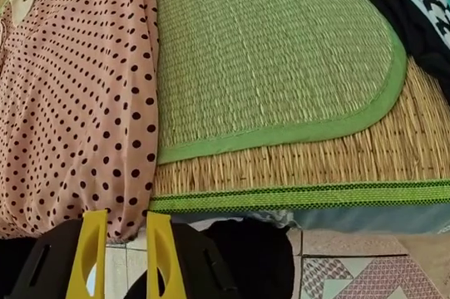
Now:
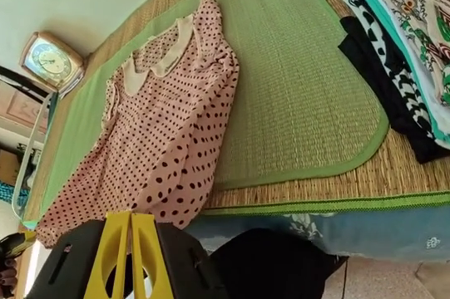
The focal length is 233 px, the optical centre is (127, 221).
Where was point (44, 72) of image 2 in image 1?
out of view
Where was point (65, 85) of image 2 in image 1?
out of view
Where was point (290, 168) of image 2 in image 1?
[250, 124]
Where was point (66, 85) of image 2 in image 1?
out of view
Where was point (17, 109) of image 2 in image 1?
out of view
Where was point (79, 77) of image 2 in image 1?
out of view
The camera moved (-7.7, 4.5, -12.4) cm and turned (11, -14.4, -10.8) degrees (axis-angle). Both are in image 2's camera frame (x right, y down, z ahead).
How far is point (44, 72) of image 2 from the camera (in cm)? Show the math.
Same point in image 1: out of view, so can't triangulate
Depth by eye ≈ 122.0 cm
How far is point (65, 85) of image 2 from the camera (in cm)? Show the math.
Same point in image 1: out of view, so can't triangulate
Depth by eye ≈ 125.9 cm
